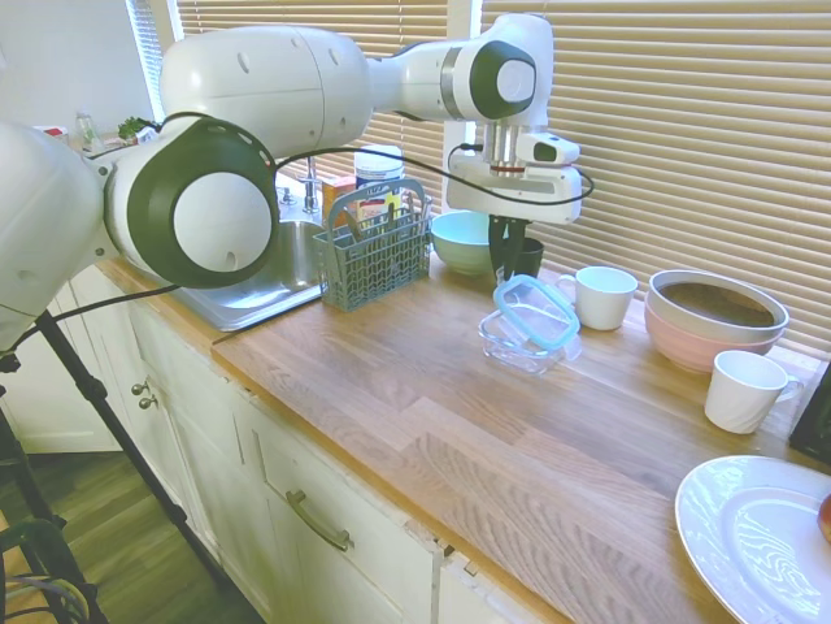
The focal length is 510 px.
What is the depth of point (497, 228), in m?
0.749
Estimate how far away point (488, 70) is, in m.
0.565
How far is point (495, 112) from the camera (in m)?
0.594
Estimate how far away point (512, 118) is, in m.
0.652
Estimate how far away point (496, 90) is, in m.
0.575
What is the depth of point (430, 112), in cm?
64.6
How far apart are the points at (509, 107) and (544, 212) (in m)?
0.156
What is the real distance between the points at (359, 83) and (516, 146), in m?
0.287
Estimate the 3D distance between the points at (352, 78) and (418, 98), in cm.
22.1
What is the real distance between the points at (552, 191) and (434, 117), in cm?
18.4
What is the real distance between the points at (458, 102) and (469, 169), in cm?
15.1
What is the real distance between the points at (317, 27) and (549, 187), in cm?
36.8
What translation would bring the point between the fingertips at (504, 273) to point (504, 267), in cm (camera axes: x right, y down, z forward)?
-0.3, -0.9, -1.6
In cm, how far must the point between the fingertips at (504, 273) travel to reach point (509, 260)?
3.0
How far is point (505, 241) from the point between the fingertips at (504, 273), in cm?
5.5
